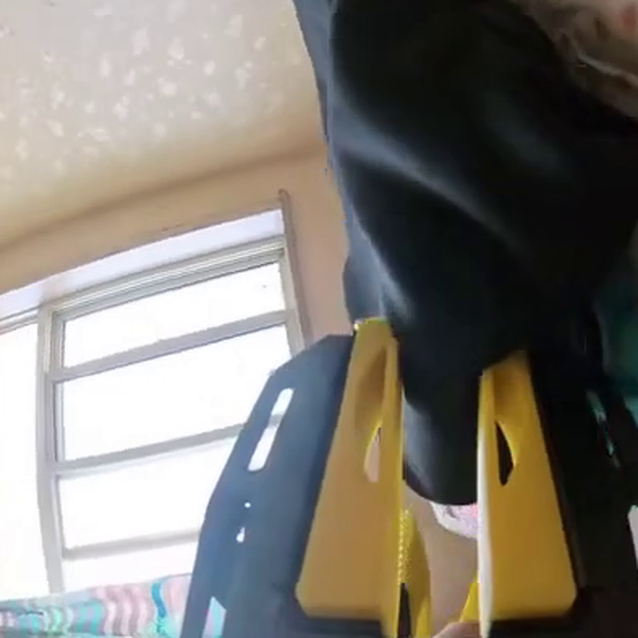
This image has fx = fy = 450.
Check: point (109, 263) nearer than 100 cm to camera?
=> No
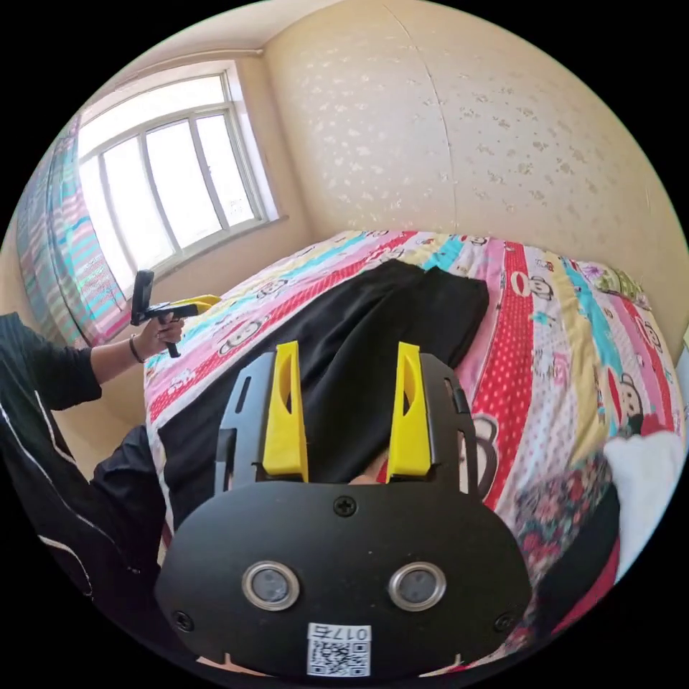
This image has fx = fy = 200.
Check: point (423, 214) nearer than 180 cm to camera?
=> Yes
